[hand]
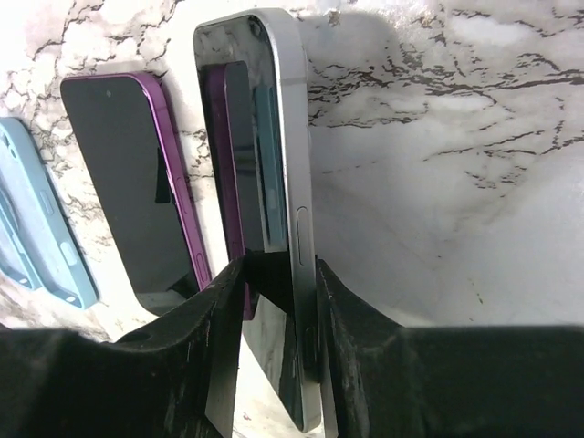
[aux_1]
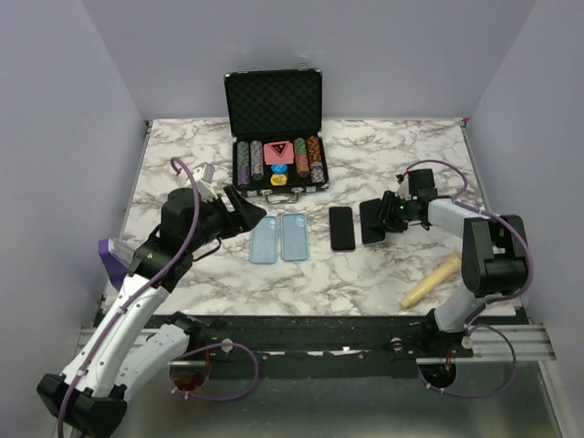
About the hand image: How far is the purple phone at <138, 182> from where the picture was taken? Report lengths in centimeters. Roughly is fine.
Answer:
18 cm
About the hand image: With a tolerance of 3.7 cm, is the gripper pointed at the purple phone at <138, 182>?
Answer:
No
